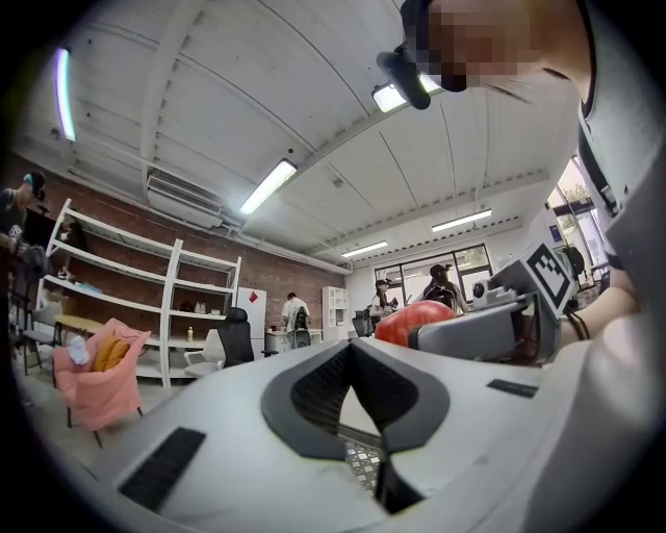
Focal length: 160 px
Depth order question: does the point at (215, 188) come after the point at (481, 226) going away from the camera? No.
how far is it the point at (215, 188) to the point at (301, 171)
I need it in metres. Just the number. 1.26
Depth of the point at (301, 171) from the viewer (metres)? Just the number. 1.45
Which of the point at (388, 176) and the point at (404, 250) is at the front, depth-wise? point at (388, 176)
Give me the range from the camera to the point at (351, 185). I need it in metres. Just the number. 1.87
does the camera sit more than 3 m from the point at (204, 210) No.
